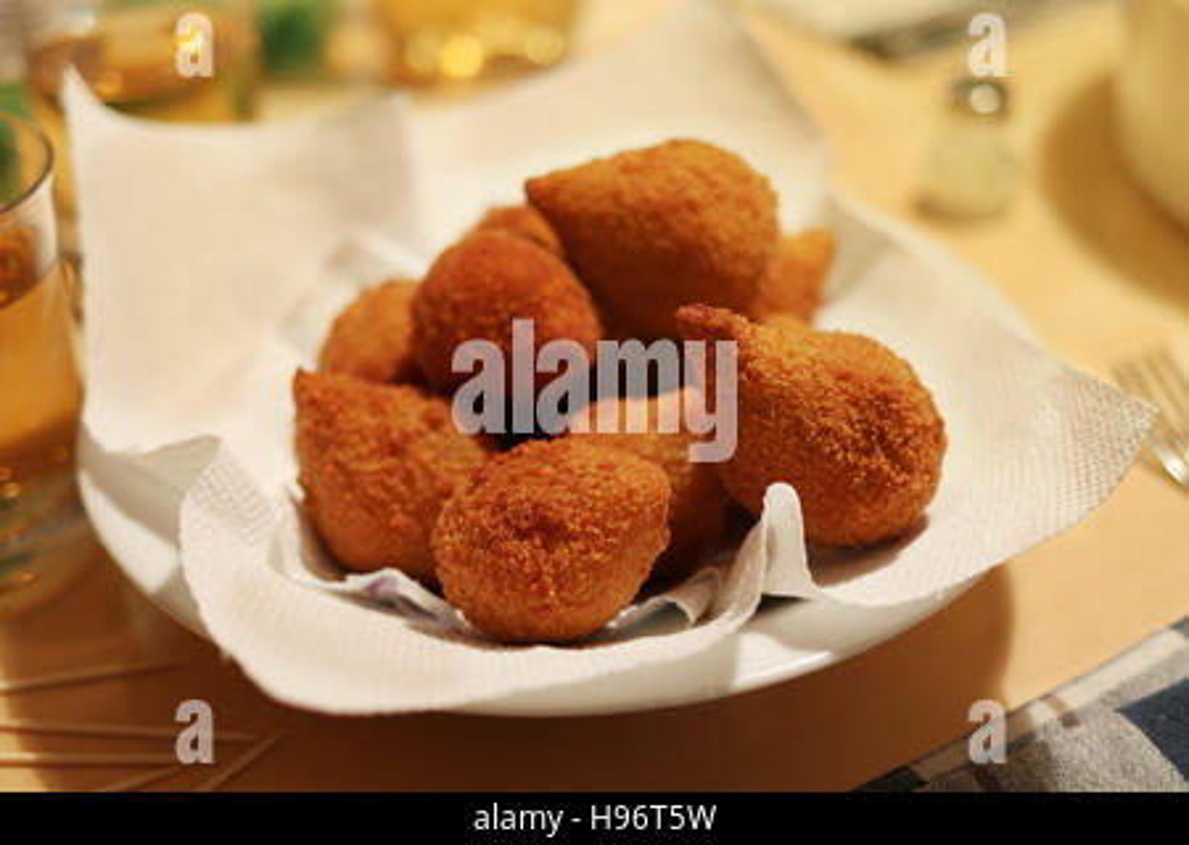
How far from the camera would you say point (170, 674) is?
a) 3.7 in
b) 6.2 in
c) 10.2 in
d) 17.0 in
d
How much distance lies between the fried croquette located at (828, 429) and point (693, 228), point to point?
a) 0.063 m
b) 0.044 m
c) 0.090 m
a
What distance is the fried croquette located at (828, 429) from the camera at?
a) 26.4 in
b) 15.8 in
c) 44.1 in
b
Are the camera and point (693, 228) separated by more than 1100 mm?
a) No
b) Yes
a
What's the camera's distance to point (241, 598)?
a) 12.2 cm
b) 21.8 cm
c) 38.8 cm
c
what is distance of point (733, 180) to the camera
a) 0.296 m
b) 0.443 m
b
